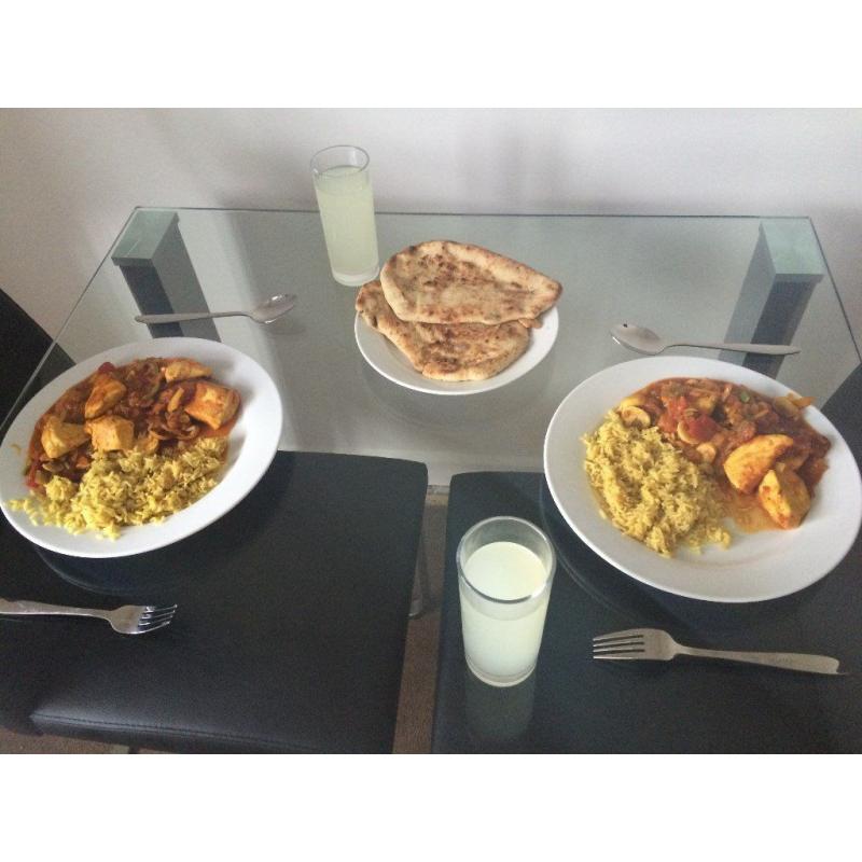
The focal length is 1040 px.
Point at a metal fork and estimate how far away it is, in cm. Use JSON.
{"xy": [670, 650], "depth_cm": 82.7}
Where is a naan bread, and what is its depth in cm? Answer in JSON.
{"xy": [464, 284], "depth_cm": 103.3}
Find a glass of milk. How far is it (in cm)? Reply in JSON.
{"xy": [503, 597], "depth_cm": 77.6}
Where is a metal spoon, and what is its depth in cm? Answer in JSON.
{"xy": [658, 345], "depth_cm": 102.1}
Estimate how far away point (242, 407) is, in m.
0.95
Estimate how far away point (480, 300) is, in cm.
101.4
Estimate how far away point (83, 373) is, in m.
0.99
